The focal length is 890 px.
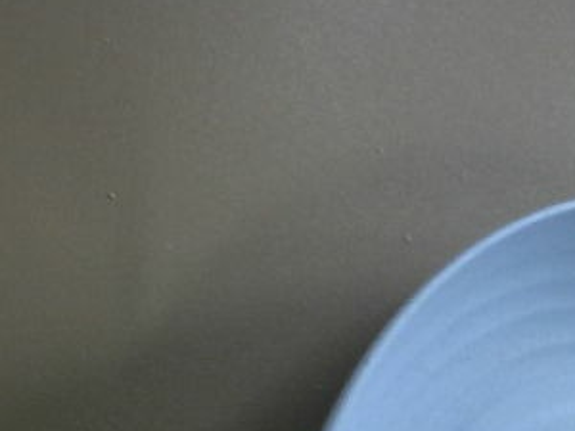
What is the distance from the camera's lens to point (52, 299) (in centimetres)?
19.2

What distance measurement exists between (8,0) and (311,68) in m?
0.075

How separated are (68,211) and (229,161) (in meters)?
0.041

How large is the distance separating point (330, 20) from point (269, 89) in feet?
0.087

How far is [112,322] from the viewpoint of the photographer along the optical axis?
0.195 m

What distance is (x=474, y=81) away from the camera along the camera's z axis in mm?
246

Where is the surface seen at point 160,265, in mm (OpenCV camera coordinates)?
(-29, 11, 203)

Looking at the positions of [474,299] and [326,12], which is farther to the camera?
[326,12]

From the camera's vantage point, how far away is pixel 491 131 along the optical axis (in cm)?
24.4

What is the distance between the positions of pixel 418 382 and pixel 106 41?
0.107m

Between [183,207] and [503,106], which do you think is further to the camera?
[503,106]

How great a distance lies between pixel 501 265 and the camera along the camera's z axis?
20.5 cm

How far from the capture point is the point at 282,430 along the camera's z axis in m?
0.204

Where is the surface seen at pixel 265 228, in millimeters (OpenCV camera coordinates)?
(-5, 3, 214)

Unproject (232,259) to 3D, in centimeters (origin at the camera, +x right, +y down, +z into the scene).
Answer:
(-1.3, 1.0, 20.9)

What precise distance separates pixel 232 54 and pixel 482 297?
0.083 m

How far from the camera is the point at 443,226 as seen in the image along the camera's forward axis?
232mm

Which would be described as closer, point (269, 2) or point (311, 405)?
point (311, 405)

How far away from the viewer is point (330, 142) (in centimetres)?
22.6

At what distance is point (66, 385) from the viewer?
189 mm

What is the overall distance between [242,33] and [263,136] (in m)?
0.027
